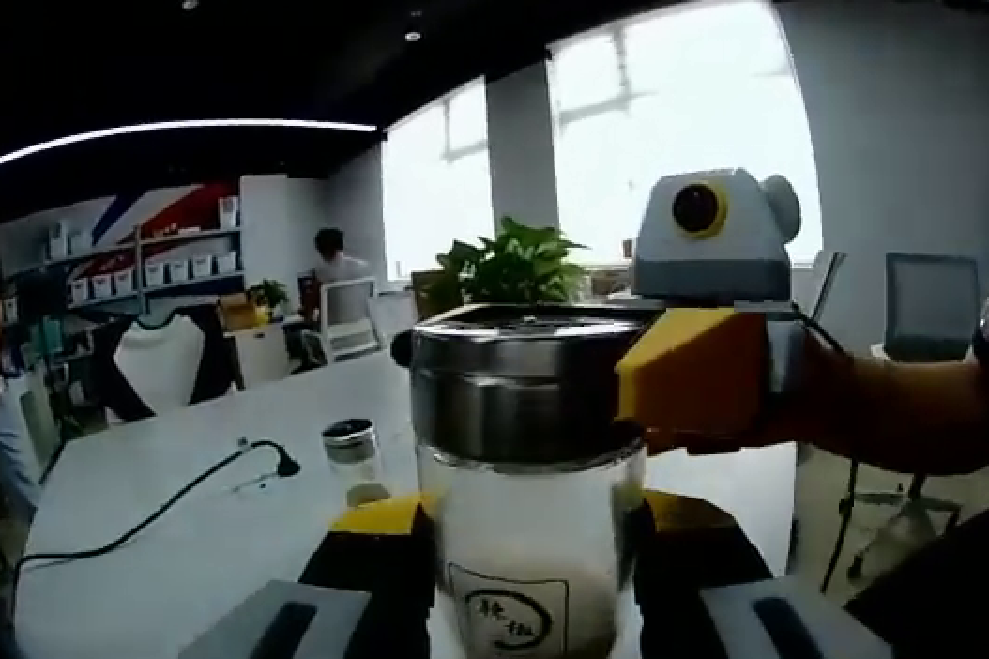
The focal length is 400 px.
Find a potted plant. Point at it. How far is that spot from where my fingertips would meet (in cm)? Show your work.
Where the fingertips would meet: at (528, 476), depth: about 12.4 cm
Potted plant: at (520, 265), depth: about 92.4 cm
Forward = object depth - fingertip depth = 92.4 - 12.4 = 80.0 cm
Right of the fingertips: about -3.3 cm
Down from the fingertips: about -18.8 cm
Total distance = sqrt(forward^2 + right^2 + down^2) = sqrt(80.0^2 + (-3.3)^2 + (-18.8)^2) = 82.2 cm
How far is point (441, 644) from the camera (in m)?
0.213
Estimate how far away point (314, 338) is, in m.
2.404
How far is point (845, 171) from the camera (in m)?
1.575
